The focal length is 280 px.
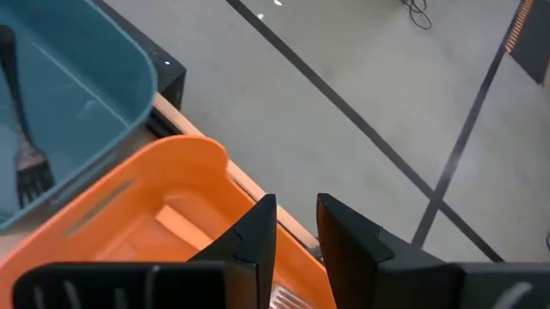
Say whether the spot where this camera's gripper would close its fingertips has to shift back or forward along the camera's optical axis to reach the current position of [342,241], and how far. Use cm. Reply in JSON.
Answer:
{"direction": "back", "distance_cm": 3.0}

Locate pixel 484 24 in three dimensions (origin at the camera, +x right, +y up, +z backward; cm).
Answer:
(182.6, 113.6, -238.0)

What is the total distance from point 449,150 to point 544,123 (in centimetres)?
121.6

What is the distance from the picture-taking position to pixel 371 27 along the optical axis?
1.83 m

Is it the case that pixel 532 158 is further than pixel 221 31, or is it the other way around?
pixel 532 158

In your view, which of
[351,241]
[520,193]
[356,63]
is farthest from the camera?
[520,193]

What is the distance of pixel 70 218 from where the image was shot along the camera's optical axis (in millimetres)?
181

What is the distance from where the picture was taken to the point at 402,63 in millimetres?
1828

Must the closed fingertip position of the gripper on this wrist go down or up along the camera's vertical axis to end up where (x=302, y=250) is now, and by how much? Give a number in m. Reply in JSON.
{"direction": "down", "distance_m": 0.072}

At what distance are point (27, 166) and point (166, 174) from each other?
139 millimetres

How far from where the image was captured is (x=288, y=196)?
4.117 ft

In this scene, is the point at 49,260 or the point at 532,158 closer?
the point at 49,260

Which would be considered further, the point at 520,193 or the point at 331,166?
the point at 520,193

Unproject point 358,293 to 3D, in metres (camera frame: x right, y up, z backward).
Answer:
(0.022, -0.035, -0.070)

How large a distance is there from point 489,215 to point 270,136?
4.801 feet

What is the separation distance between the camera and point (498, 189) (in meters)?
1.79

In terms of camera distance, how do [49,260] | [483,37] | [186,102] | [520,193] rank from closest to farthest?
[49,260] < [186,102] < [520,193] < [483,37]

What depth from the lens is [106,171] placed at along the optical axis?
0.23m

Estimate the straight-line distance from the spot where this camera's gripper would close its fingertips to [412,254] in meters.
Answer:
0.05

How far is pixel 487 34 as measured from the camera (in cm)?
234.9

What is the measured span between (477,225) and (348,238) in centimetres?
199.6

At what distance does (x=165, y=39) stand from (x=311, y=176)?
93.3 cm

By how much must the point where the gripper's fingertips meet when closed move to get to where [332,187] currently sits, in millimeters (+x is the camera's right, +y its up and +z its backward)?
(277, -135, -1242)

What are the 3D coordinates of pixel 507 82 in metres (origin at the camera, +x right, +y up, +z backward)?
(1.898, 0.592, -2.230)

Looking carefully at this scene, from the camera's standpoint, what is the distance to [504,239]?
5.494 ft

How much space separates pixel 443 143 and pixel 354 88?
692mm

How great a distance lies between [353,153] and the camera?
146.0 centimetres
